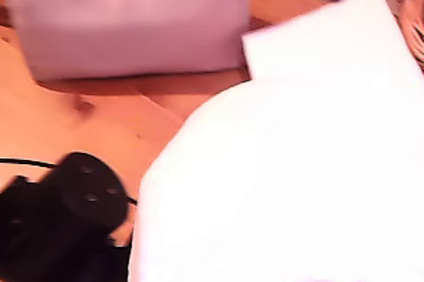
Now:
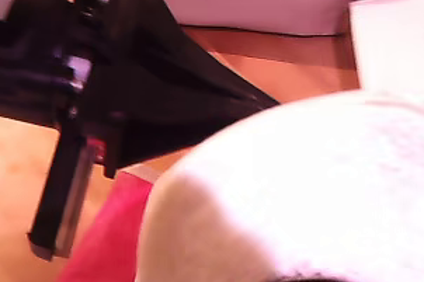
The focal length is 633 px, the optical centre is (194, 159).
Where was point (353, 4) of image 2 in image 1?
[243, 37]
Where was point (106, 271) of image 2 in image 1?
out of view
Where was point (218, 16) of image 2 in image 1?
[139, 65]
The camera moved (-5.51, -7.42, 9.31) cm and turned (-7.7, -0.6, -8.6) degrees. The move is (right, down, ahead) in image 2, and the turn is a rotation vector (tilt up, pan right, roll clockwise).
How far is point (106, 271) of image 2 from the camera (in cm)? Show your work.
In image 1: out of view, so can't triangulate
Depth ≈ 52.3 cm
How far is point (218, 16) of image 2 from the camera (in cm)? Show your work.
In image 1: (139, 65)
Lens distortion: small
With the camera's turn undone = (139, 65) rotated by (7.7, 0.6, 8.6) degrees = (166, -31)
Parallax in x = 166 - 218 = -52 px
Pixels from centre = 166 - 194 = -28 px
Depth = (focal length × move right - pixels from centre × move ahead) / parallax = (633 × (-5.51) - (-28) × 9.31) / (-52) = (-3487.83 - (-260.68)) / (-52) = -3227.15 / (-52) = 62.1 cm
